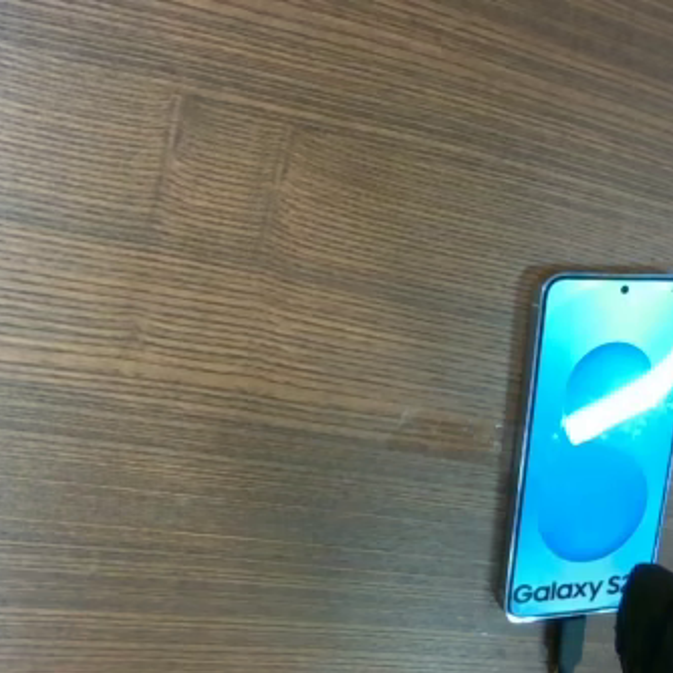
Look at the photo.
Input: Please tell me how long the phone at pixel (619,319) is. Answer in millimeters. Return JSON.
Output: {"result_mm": 144}
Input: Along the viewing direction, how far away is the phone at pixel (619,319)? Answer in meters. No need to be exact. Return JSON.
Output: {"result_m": 0.25}
